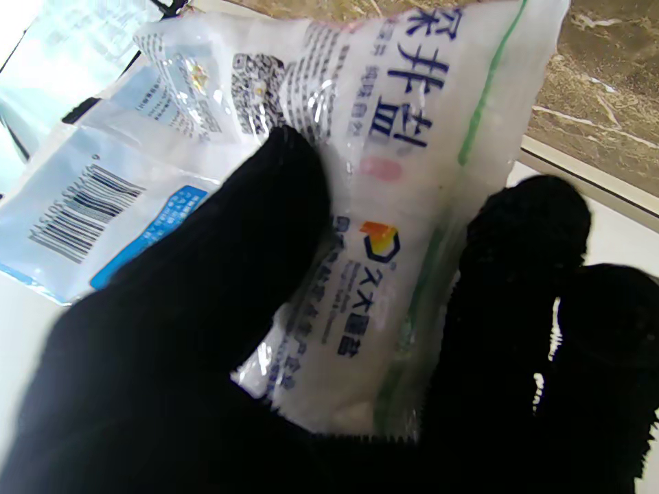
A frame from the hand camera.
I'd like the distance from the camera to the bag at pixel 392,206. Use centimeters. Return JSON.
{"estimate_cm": 7.8}
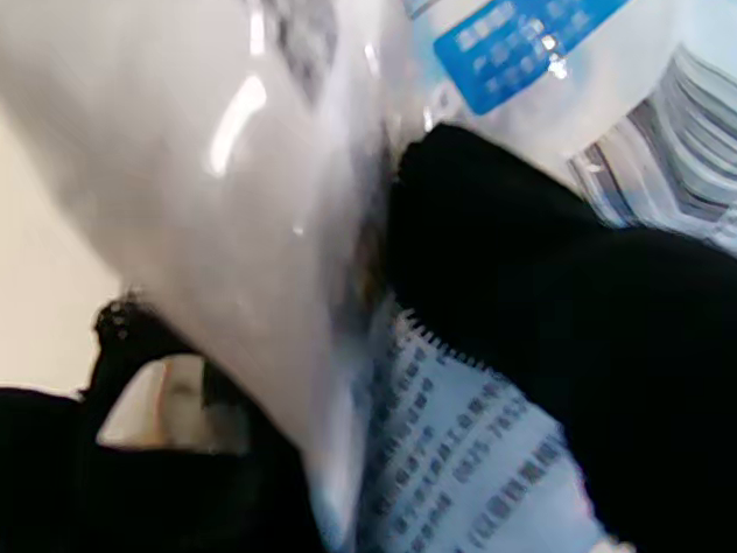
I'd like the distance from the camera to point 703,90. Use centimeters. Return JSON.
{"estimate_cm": 9.8}
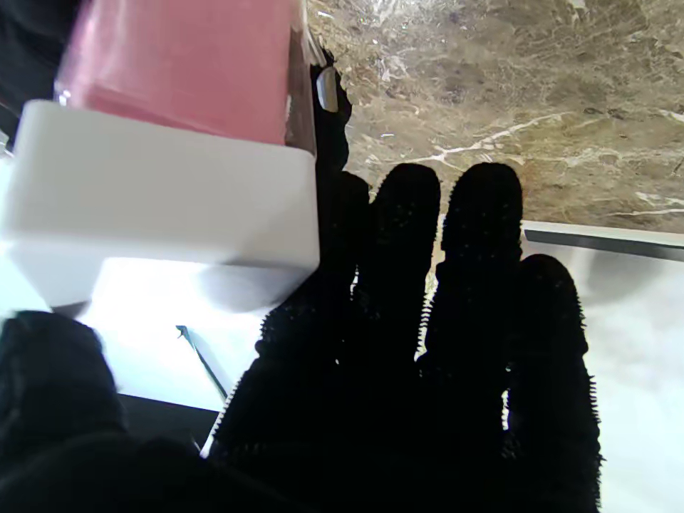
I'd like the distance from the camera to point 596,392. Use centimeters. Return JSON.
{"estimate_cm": 49.5}
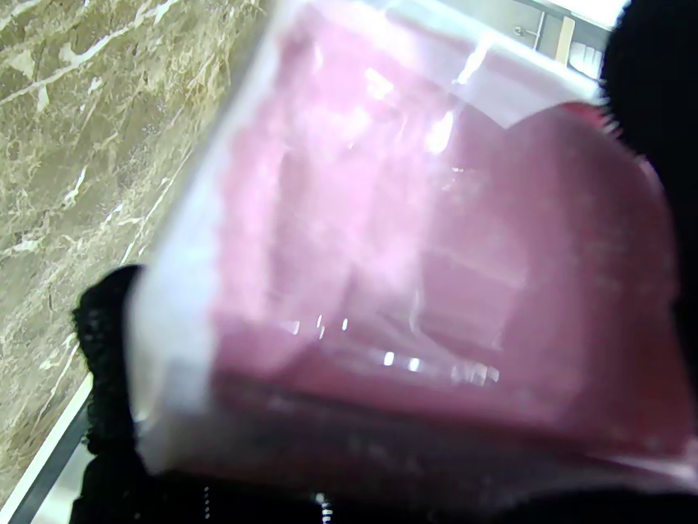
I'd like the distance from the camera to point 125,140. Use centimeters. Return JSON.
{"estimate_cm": 35.8}
